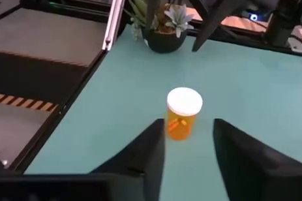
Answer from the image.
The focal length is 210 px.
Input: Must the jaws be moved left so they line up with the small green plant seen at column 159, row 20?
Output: yes
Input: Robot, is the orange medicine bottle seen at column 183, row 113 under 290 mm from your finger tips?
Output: yes
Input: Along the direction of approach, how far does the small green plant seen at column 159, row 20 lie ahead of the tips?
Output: 324 mm in the pointing direction.
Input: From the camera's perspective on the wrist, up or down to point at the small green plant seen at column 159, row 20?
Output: That's a move up.
